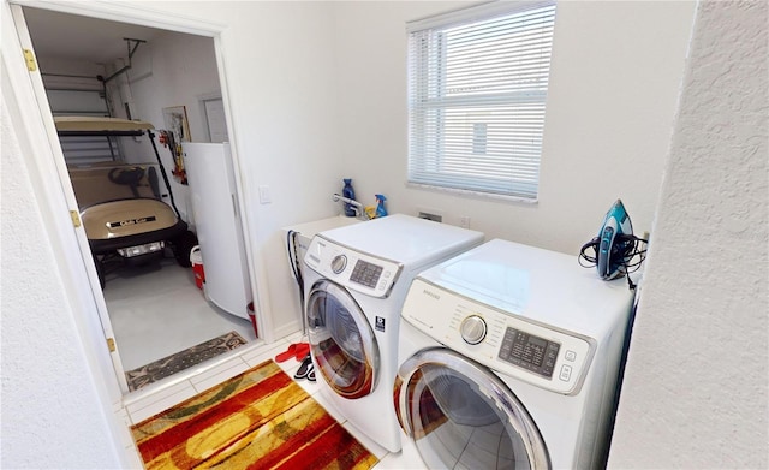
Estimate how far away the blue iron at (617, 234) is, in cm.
123.8
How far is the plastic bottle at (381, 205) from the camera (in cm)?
250.4
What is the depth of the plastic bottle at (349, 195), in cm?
274.2
